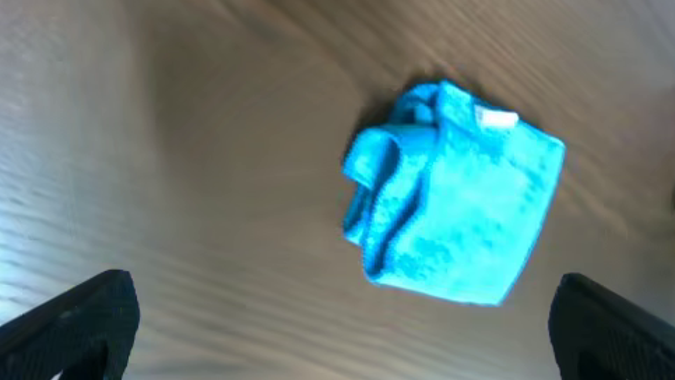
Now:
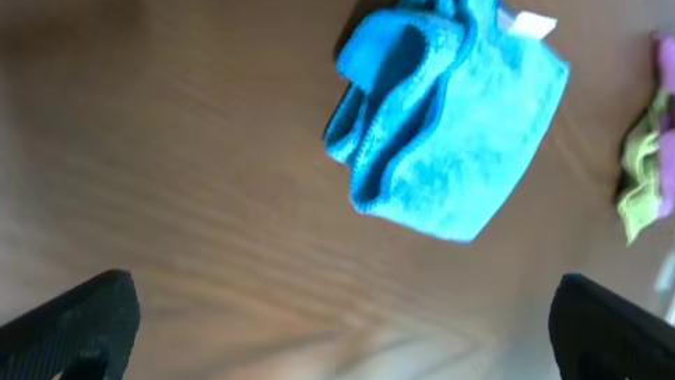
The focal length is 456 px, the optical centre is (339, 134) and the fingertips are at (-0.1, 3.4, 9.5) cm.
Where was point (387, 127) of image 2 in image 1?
[386, 213]
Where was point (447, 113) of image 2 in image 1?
[435, 198]
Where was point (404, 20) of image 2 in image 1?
[385, 133]
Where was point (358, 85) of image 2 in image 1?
[363, 183]
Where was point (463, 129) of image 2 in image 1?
[455, 208]
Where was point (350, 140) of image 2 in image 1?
[359, 226]
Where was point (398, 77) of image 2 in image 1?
[387, 176]
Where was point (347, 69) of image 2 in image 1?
[351, 172]
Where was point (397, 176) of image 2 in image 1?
[399, 251]
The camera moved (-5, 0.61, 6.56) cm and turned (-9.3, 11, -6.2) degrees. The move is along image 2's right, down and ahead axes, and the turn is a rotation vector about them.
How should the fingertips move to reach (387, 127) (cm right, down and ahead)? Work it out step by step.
Same point in image 1: (386, 213)
Lens distortion: small
Corrected for the turn = (386, 213) rotated by (9.3, -11, 6.2) degrees = (293, 138)
Disparity in x = 293 - 387 = -94 px
Pixels from centre = 293 - 339 = -46 px
Depth = (focal length × move right - pixels from centre × move ahead) / disparity = (456 × (-5) - (-46) × 6.56) / (-94) = (-2280 - (-301.76)) / (-94) = -1978.24 / (-94) = 21.0 cm
Right of the camera = (x - centre x) × depth / focal length = (387 - 339) × 21.0 / 456 = 2.2 cm
Down from the camera = (y - centre y) × depth / focal length = (127 - 134) × 21.0 / 456 = -0.3 cm
Offset = (right, down, depth) - fingertips = (2.2, -0.3, 21.0) - (-0.1, 3.4, 9.5) = (2.3, -3.7, 11.5) cm
Between the fingers? no
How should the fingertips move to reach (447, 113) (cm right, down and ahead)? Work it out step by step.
Same point in image 1: (435, 198)
Lens distortion: small
Corrected for the turn = (435, 198) rotated by (9.3, -11, 6.2) degrees = (342, 128)
Disparity in x = 342 - 447 = -105 px
Pixels from centre = 342 - 339 = 3 px
Depth = (focal length × move right - pixels from centre × move ahead) / disparity = (456 × (-5) - 3 × 6.56) / (-105) = (-2280 - 19.68) / (-105) = -2299.68 / (-105) = 21.9 cm
Right of the camera = (x - centre x) × depth / focal length = (447 - 339) × 21.9 / 456 = 5.2 cm
Down from the camera = (y - centre y) × depth / focal length = (113 - 134) × 21.9 / 456 = -1.0 cm
Offset = (right, down, depth) - fingertips = (5.2, -1.0, 21.9) - (-0.1, 3.4, 9.5) = (5.3, -4.4, 12.4) cm
Between the fingers? no
